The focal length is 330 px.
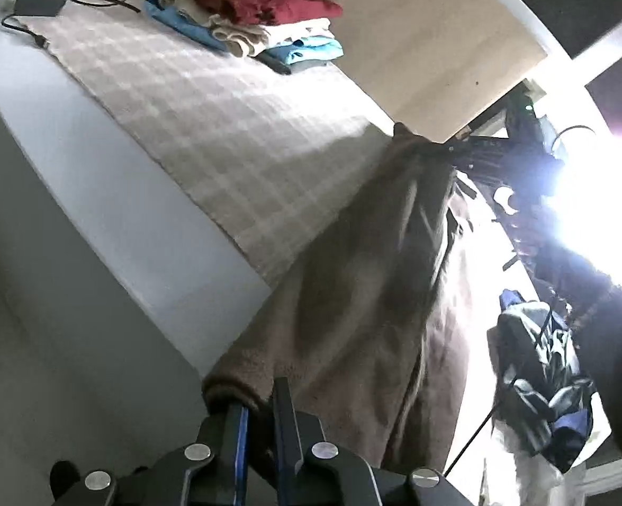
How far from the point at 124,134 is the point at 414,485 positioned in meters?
0.245

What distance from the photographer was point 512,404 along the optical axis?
359 millimetres

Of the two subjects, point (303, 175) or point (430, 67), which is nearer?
point (303, 175)

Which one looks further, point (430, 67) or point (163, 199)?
point (430, 67)

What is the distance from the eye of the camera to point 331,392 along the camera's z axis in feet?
0.553

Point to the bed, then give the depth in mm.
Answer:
(71, 165), 159 mm

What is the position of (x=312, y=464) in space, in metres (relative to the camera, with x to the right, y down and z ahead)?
(0.002, 0.052, 0.069)

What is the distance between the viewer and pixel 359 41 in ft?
1.875

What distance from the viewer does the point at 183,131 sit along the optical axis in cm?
22.8

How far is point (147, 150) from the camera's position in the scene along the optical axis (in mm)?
200

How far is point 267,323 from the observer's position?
15.8 cm

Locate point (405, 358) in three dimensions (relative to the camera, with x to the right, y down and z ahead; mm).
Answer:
(67, 70, 210)

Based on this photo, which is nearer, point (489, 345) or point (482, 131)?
point (489, 345)

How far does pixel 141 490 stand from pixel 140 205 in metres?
0.169

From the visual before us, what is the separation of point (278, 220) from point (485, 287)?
0.434 meters

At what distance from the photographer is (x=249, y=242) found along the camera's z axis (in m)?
0.220

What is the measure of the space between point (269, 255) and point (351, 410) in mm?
116

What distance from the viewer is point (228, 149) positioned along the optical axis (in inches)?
9.95
